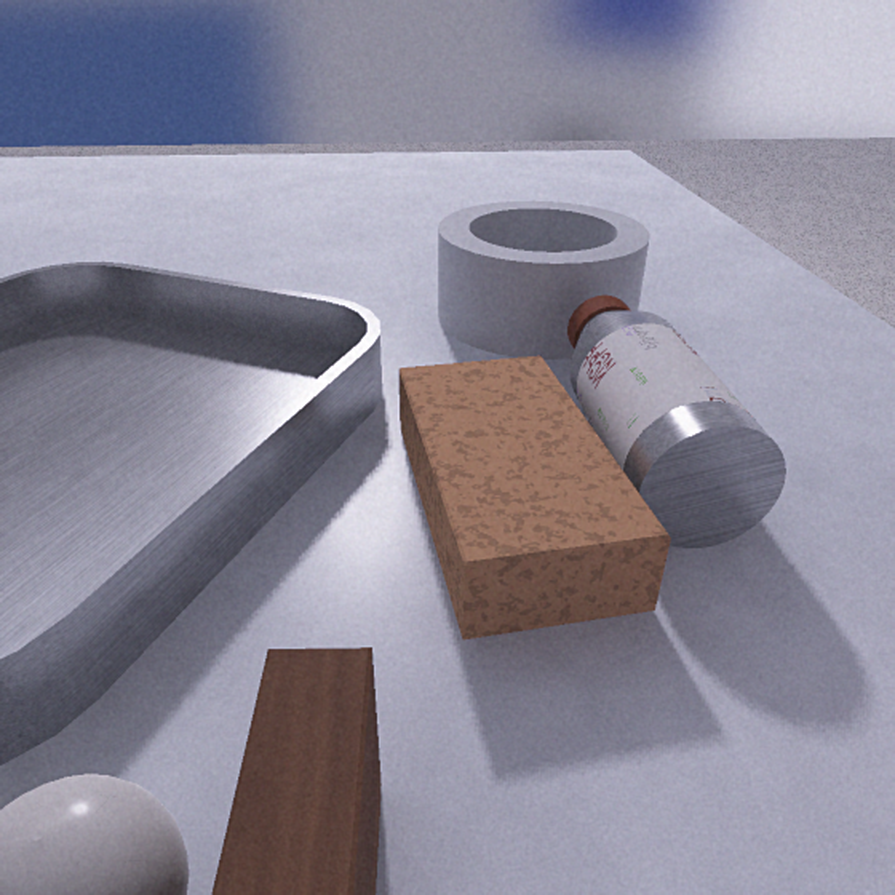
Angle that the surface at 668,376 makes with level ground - 13 deg
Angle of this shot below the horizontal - 33 deg
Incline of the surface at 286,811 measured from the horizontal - 0 deg
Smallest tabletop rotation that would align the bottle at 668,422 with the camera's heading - 6 deg
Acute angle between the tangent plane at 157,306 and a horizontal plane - 90 deg
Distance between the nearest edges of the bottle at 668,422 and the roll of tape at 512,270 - 1.6 cm
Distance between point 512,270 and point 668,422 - 14.0 cm
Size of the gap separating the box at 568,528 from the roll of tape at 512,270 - 5.6 cm
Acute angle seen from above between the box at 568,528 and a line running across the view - 78 deg
